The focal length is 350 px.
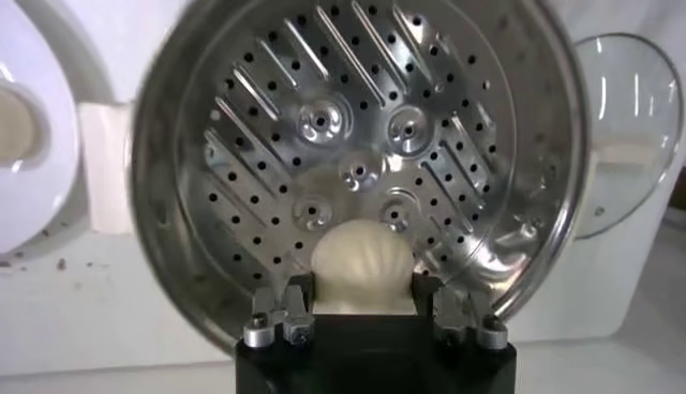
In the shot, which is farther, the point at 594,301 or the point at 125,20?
the point at 594,301

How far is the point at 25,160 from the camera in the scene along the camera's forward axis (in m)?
0.348

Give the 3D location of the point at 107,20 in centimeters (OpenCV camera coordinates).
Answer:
(-22.5, -16.7, 32.8)

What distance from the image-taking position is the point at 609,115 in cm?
46.8

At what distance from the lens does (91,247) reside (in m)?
0.391

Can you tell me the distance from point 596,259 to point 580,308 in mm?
92

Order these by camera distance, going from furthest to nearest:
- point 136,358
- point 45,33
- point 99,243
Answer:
point 136,358 > point 99,243 > point 45,33

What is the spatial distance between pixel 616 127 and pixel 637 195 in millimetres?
124

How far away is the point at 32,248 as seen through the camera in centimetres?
37.9

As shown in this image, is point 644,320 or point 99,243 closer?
point 99,243

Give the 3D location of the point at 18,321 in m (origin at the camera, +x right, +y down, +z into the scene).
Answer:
(-0.379, 0.142, 0.403)

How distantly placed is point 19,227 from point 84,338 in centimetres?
15.5

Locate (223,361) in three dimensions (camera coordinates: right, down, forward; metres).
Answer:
(-0.169, 0.223, 0.478)

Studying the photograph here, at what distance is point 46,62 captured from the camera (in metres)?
0.325

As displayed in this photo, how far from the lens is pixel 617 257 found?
560mm

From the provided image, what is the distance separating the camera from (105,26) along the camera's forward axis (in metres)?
0.329

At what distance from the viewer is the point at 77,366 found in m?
0.437

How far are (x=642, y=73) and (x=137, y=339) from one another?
73.8 centimetres

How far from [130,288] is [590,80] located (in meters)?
0.628

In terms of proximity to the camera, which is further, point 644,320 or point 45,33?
point 644,320

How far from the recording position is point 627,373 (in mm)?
522

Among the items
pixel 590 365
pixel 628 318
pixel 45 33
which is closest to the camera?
pixel 45 33

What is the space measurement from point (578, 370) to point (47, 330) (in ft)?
2.352
